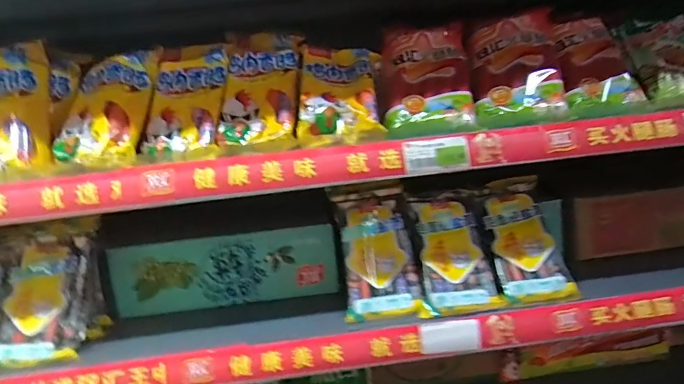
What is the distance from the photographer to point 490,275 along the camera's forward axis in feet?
1.974

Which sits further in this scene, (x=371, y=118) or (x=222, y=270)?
(x=222, y=270)

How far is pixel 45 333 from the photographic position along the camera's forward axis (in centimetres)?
55.9

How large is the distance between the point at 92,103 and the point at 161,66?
4.29 inches

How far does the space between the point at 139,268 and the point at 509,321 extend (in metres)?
0.548

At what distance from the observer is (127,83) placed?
0.596 meters

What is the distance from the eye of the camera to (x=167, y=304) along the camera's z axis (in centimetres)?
67.8

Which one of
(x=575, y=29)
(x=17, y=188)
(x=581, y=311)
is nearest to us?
(x=17, y=188)

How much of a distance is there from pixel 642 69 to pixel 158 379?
0.838m

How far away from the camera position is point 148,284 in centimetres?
67.1

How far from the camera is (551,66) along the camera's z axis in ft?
1.959

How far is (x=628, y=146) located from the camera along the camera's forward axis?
54.6cm

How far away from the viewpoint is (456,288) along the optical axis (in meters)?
0.592

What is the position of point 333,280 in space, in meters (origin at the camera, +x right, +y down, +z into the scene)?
(-0.013, 0.142, 0.691)

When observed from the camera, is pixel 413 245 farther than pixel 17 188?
Yes

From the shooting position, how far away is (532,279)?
58.9 cm

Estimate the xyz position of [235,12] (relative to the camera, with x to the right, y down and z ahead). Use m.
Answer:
(-0.223, -0.377, 0.903)

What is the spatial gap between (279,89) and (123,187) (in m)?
0.244

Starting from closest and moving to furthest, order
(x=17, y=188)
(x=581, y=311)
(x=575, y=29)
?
(x=17, y=188), (x=581, y=311), (x=575, y=29)

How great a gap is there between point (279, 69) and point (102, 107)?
0.243 m

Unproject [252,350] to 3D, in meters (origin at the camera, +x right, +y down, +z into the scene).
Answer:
(-0.116, 0.206, 0.561)

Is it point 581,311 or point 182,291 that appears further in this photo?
point 182,291

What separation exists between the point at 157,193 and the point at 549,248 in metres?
0.526
